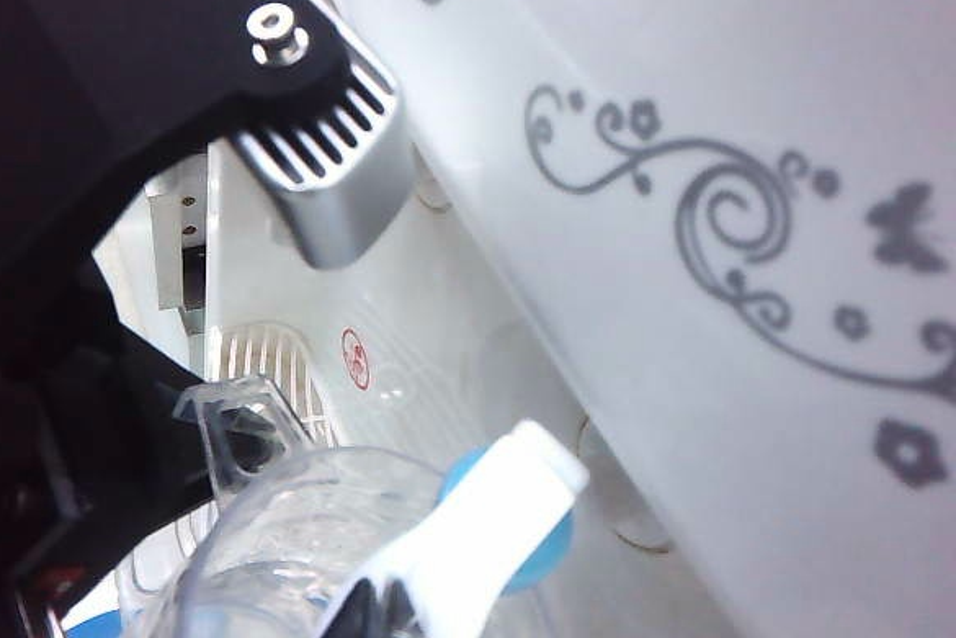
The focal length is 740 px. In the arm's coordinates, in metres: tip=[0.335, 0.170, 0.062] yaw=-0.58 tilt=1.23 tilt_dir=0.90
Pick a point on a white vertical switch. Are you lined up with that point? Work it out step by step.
White vertical switch: at (474, 535)
Where the gripper would land if lowered straight down: (373, 586)
Error right in the image ≈ 0.014 m
Error up in the image ≈ 0.008 m
Image right, in the arm's axes = (cos(yaw), sin(yaw)) = (cos(-0.58), sin(-0.58)) = (0.836, -0.548)
Image up, in the arm's axes = (-sin(yaw), cos(yaw)) = (0.548, 0.836)
Move = error right * image right + error up * image up = 0.014 * (0.836, -0.548) + 0.008 * (0.548, 0.836) = (0.016, -0.001) m
New position = tip + move = (0.335, 0.170) + (0.016, -0.001) = (0.351, 0.169) m
Distance to move = sqrt(0.016^2 + (-0.001)^2) = 0.016 m
Lined up (within 0.02 m)? 0.016 < 0.02, so yes
